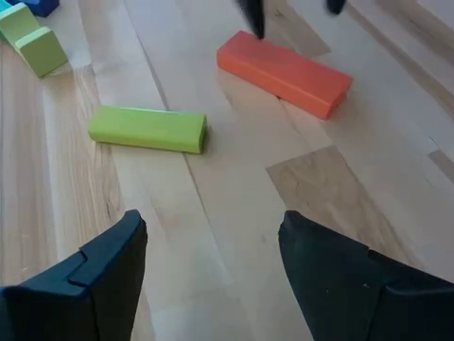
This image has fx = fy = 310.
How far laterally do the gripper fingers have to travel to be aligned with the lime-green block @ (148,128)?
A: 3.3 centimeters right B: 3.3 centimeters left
B: 3.3 centimeters left
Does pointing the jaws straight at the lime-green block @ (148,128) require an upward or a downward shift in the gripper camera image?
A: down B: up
B: up
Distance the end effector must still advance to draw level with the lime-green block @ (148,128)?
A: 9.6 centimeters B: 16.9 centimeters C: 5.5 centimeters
A: 9.6 centimeters
